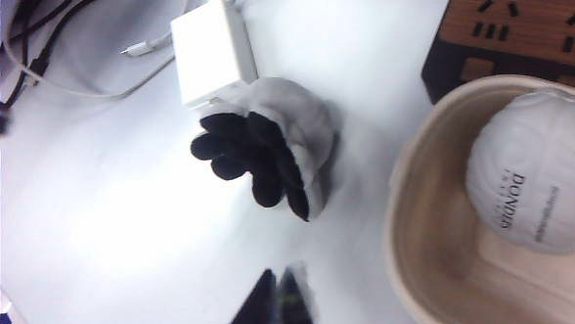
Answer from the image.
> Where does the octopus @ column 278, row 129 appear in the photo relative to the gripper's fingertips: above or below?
above
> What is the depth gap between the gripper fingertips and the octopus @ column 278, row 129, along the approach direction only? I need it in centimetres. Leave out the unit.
11.2
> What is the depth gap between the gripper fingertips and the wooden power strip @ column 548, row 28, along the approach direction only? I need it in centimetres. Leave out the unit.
14.4
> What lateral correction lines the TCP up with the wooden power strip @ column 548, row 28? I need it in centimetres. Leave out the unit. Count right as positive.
+11.8
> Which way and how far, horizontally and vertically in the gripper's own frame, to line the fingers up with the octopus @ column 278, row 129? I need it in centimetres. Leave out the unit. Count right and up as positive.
(-1.3, -4.2)
